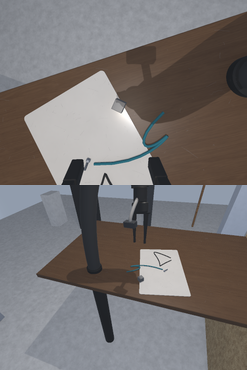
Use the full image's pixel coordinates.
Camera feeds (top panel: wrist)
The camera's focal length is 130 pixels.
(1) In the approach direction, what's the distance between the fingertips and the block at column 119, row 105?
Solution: Approximately 0.188 m
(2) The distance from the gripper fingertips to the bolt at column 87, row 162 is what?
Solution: Approximately 0.256 m
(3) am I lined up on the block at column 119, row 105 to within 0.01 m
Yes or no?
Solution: No
